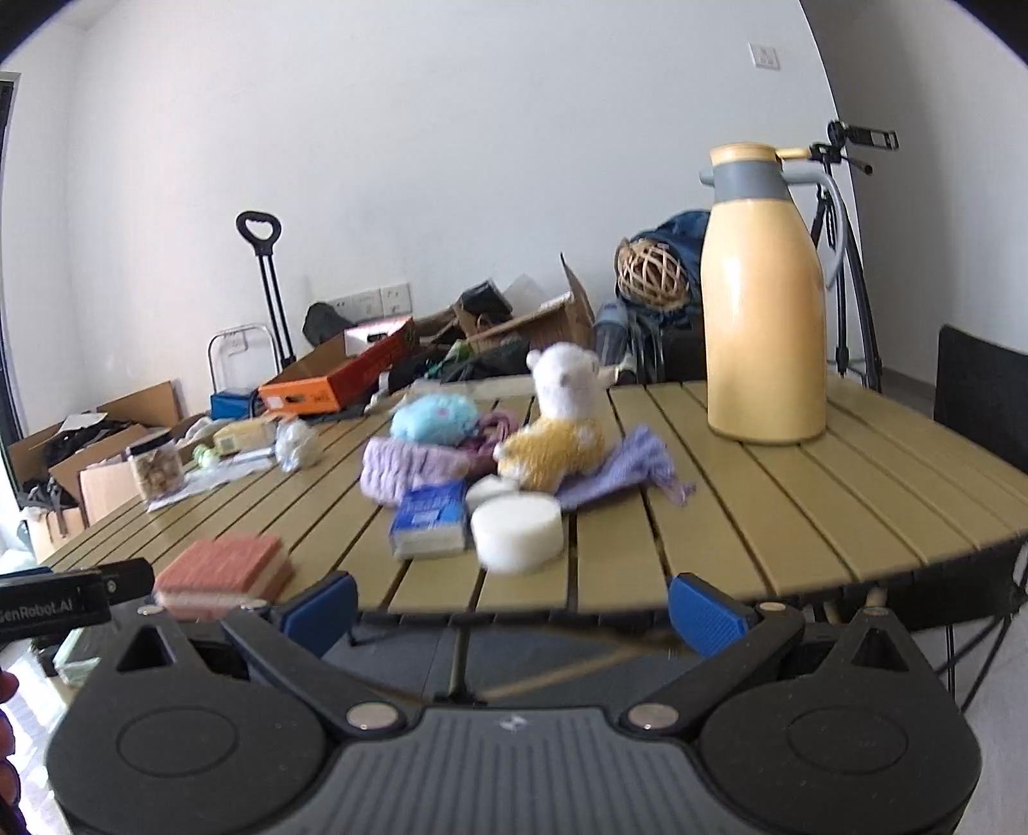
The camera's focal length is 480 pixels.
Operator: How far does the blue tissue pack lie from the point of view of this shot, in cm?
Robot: Around 34.4 cm.
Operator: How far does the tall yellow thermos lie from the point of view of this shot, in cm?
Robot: Around 40.4 cm.
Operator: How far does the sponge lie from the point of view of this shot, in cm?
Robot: Around 29.0 cm.
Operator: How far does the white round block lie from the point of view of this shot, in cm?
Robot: Around 30.4 cm.
